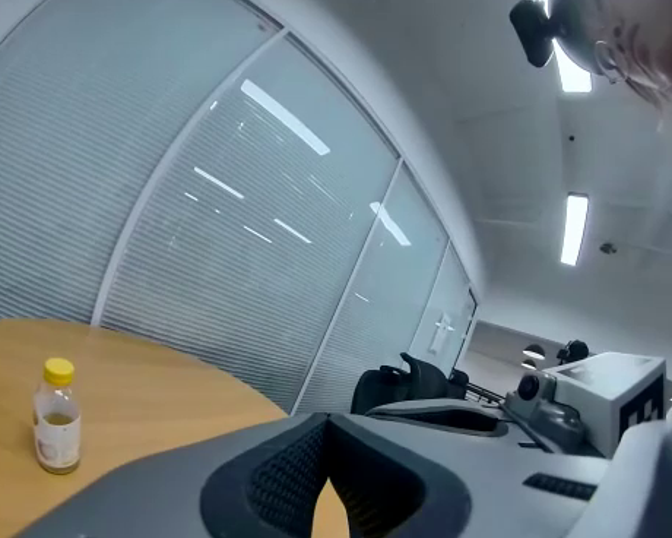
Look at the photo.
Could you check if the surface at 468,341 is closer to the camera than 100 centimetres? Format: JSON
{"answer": false}

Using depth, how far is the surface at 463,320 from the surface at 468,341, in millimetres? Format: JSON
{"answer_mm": 626}

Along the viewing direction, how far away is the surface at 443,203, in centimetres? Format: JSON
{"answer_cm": 210.0}

